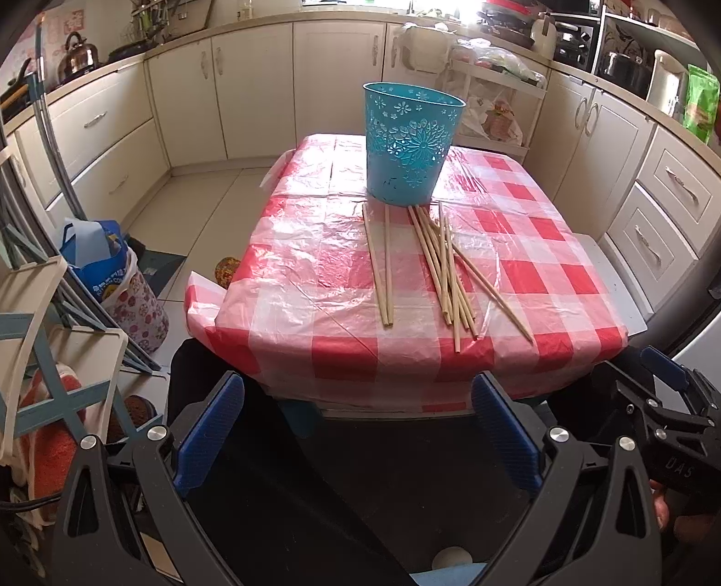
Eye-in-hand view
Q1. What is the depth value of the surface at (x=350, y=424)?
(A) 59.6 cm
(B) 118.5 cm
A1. (A)

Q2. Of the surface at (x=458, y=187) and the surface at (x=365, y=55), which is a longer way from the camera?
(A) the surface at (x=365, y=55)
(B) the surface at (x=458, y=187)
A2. (A)

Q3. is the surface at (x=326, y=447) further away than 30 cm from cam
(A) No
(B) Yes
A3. (B)

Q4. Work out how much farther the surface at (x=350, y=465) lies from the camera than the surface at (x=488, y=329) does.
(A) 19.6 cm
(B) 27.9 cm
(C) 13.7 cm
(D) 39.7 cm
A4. (B)

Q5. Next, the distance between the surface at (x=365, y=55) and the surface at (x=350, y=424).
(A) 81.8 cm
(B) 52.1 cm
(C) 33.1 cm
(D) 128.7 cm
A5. (D)

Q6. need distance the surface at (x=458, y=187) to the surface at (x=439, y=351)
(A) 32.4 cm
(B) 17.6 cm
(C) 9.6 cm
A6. (A)

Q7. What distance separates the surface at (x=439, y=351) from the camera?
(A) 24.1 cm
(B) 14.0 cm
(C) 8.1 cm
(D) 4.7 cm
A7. (A)

